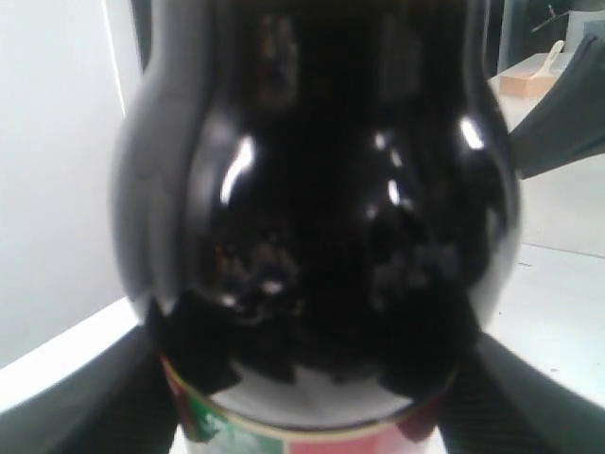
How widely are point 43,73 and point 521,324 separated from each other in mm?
827

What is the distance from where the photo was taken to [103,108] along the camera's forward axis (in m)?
0.916

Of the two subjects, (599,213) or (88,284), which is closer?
(599,213)

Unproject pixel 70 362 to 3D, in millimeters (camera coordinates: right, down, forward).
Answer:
(-215, 146, 439)

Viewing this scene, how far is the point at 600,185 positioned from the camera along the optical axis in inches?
29.72

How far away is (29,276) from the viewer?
857mm

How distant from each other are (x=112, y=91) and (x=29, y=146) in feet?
0.629

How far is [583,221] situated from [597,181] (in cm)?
19.0

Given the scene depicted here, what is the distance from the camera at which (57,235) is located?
885mm

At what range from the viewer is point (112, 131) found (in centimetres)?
94.1

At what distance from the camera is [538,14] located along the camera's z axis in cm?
256.2

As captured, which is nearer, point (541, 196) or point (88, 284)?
point (541, 196)

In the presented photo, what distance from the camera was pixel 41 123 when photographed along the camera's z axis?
0.826 metres

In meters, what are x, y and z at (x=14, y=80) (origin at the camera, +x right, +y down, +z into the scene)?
(-0.475, -0.208, 0.781)

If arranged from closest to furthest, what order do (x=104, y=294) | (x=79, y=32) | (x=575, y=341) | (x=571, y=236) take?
1. (x=575, y=341)
2. (x=571, y=236)
3. (x=79, y=32)
4. (x=104, y=294)

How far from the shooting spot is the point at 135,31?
3.083 ft

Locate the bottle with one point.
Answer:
[320,217]

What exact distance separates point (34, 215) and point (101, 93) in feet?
0.855
